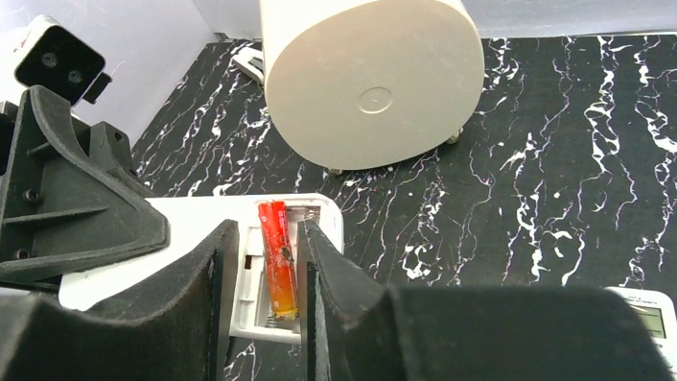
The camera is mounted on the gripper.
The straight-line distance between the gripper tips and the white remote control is 381mm.
